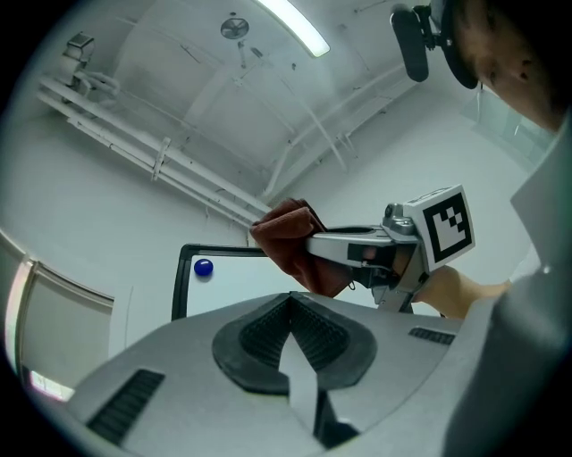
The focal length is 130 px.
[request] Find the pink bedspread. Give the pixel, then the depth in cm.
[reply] I'd need a view that shows the pink bedspread, and this one doesn't.
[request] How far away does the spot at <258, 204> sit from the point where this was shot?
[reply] roughly 154.7 centimetres
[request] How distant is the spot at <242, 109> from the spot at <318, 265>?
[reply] roughly 205.0 centimetres
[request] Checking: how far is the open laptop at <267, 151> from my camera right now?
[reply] I don't see the open laptop anywhere in the frame.
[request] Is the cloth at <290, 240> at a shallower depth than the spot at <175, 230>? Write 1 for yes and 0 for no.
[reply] 1
